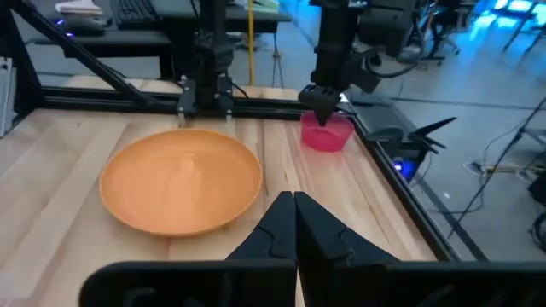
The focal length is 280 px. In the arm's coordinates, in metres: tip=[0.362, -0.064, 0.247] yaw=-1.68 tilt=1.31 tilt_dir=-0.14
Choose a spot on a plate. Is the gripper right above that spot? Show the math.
Plate: pixel (181, 180)
Spot straight below the gripper: below the picture
Gap right in the picture ~ -0.133 m
Gap up in the picture ~ 0.278 m
Picture right, in the arm's axes = (cos(yaw), sin(yaw)) = (cos(-1.68), sin(-1.68)) = (-0.109, -0.994)
Picture up, in the arm's axes = (-sin(yaw), cos(yaw)) = (0.994, -0.109)
Move = gap right * picture right + gap up * picture up = -0.133 * (-0.109, -0.994) + 0.278 * (0.994, -0.109) = (0.291, 0.102) m
Target = tip + move = (0.362, -0.064) + (0.291, 0.102) = (0.653, 0.038) m
Length of the move = sqrt(0.291**2 + 0.102**2) = 0.308 m
Lined up (within 0.02 m)? 0.308 >= 0.02, so no
